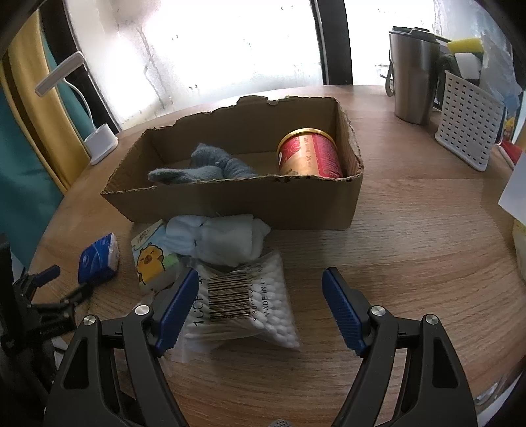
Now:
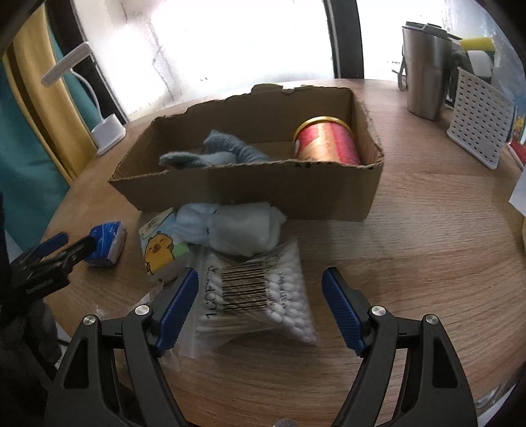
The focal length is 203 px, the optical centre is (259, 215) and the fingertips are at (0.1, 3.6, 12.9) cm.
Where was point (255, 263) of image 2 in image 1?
[239, 274]
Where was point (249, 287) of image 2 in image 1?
[234, 296]
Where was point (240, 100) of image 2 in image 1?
[226, 112]
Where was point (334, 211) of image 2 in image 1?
[316, 221]
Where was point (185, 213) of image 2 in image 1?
[174, 226]
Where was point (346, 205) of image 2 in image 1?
[327, 215]
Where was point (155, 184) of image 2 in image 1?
[145, 198]
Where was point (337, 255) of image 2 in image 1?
[320, 264]
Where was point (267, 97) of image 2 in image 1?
[252, 109]
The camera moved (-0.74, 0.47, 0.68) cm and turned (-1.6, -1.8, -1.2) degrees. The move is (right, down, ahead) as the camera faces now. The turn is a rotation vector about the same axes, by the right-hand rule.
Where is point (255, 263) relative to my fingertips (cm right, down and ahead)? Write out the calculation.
Match in image 1: (239, 274)
Lens distortion: small
Without the rotation = (239, 274) rotated by (1.6, 1.8, 1.2) degrees = (244, 267)
Parallax in x = 244 - 255 = -11 px
Pixels from centre = 244 - 259 = -15 px
Depth = (focal length * move right - pixels from centre * move ahead) / parallax = (203 * (-0.74) - (-15) * 0.68) / (-11) = (-150.22 - (-10.2)) / (-11) = -140.02 / (-11) = 12.7 cm
Right of the camera = (x - centre x) * depth / focal length = (255 - 259) * 12.7 / 203 = -0.3 cm
Down from the camera = (y - centre y) * depth / focal length = (263 - 215) * 12.7 / 203 = 3.0 cm
From the fingertips = (right, down, depth) - fingertips = (-0.3, 3.0, 12.7) - (0.1, 3.6, 12.9) = (-0.4, -0.6, -0.2) cm
Would the fingertips close on that exact spot? yes
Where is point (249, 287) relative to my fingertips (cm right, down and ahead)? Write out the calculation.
Match in image 1: (234, 296)
Lens distortion: too large to triangulate
Estimated depth ~ 11.4 cm
Right of the camera ~ -0.6 cm
Down from the camera ~ 4.3 cm
From the fingertips = (right, down, depth) - fingertips = (-0.6, 4.3, 11.4) - (0.1, 3.6, 12.9) = (-0.7, 0.7, -1.5) cm
Would the fingertips close on that exact spot? yes
